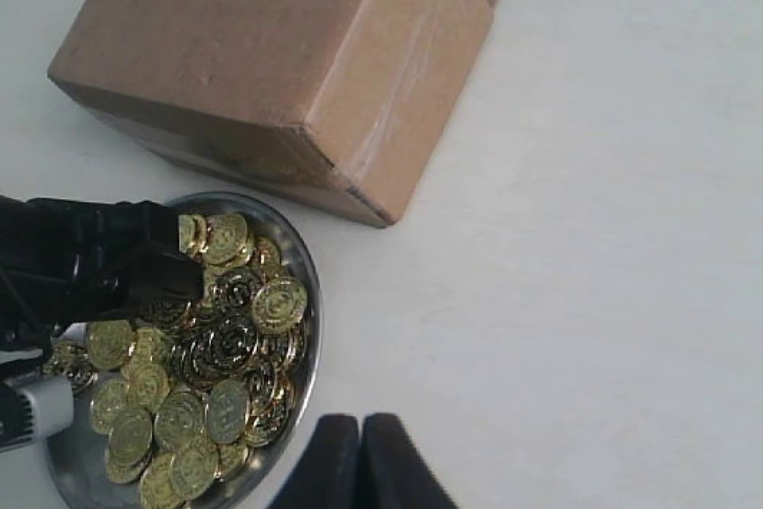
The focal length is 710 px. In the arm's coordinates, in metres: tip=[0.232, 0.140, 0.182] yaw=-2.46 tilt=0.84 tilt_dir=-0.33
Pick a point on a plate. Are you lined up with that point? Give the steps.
Plate: at (88, 478)
Going straight down, the gripper lands at: (599, 492)
Offset right in the picture ~ -0.284 m
Offset up in the picture ~ 0.007 m
Picture right, in the arm's axes = (cos(yaw), sin(yaw)) = (cos(-2.46), sin(-2.46)) = (-0.777, -0.630)
Picture up, in the arm's axes = (-sin(yaw), cos(yaw)) = (0.630, -0.777)
Move = offset right * picture right + offset up * picture up = -0.284 * (-0.777, -0.630) + 0.007 * (0.630, -0.777) = (0.225, 0.173) m
Target = tip + move = (0.232, 0.140) + (0.225, 0.173) = (0.457, 0.313) m
Length of the move = sqrt(0.225**2 + 0.173**2) = 0.284 m
Lined up (within 0.02 m)? 0.284 >= 0.02, so no
